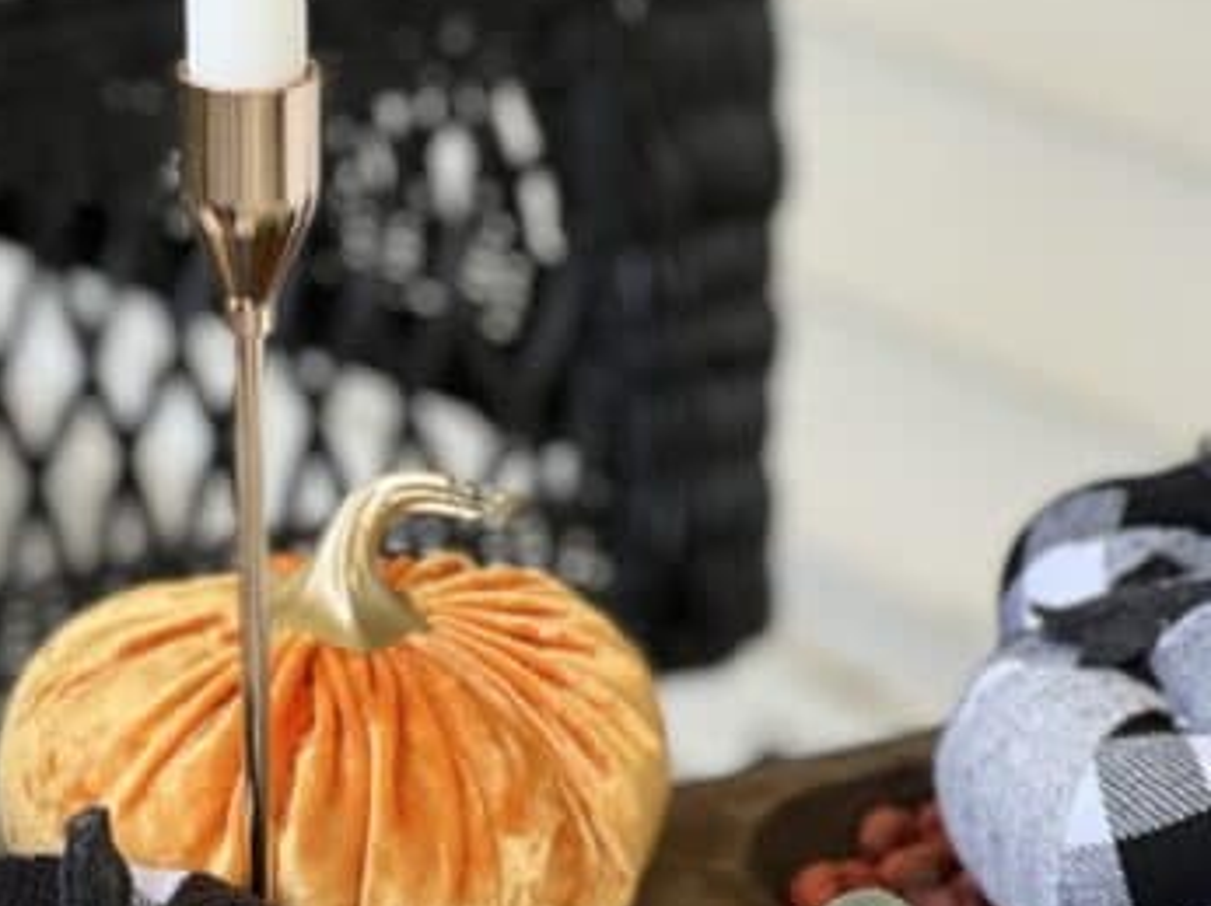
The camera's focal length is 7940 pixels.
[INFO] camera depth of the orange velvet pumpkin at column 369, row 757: 4.8ft
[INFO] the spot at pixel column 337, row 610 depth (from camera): 4.9ft
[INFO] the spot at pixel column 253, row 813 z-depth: 4.8ft
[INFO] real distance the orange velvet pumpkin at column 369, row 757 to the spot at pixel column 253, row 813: 0.1ft
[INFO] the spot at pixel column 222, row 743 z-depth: 4.9ft
